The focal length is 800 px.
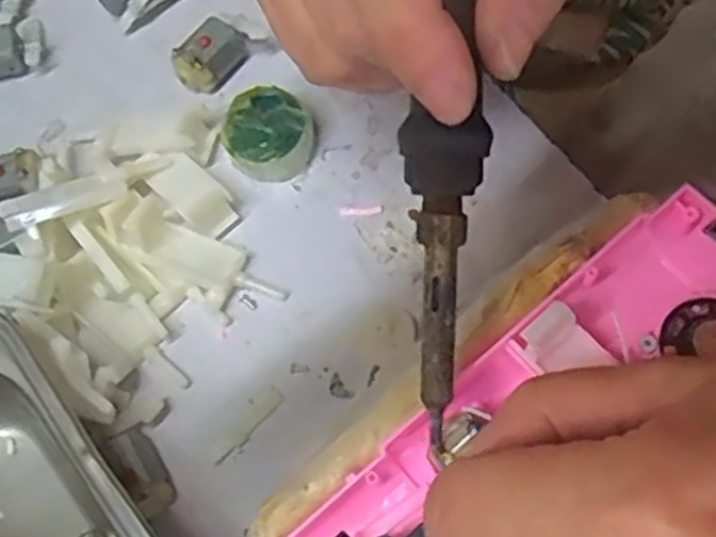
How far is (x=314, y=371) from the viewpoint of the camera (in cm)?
27.2

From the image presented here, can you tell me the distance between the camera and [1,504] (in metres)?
0.259

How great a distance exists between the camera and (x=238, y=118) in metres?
0.297

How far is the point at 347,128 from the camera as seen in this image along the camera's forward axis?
306mm

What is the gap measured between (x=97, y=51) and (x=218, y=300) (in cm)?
13.1

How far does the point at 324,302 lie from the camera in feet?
0.932

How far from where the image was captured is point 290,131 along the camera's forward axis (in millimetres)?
291

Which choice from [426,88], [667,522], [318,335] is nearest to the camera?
[667,522]

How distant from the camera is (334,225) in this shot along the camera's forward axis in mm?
294

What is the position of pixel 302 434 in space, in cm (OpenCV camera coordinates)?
(-1.9, 5.5, 26.6)

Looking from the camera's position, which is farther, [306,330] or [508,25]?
[306,330]

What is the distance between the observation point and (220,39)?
0.313 m

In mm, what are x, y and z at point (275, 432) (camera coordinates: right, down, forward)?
(-28, 55, 267)

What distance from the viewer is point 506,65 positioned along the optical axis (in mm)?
186

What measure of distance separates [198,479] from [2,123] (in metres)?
0.169

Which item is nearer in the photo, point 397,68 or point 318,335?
point 397,68

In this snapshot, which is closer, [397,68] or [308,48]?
[397,68]

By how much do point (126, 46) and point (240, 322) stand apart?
0.136 meters

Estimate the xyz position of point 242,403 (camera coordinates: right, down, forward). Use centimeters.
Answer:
(-3.9, 4.6, 27.1)

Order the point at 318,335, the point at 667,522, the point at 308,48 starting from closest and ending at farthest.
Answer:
the point at 667,522 < the point at 308,48 < the point at 318,335

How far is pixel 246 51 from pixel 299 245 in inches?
3.44

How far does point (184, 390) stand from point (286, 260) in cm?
5.8

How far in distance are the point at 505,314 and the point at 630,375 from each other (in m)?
0.057
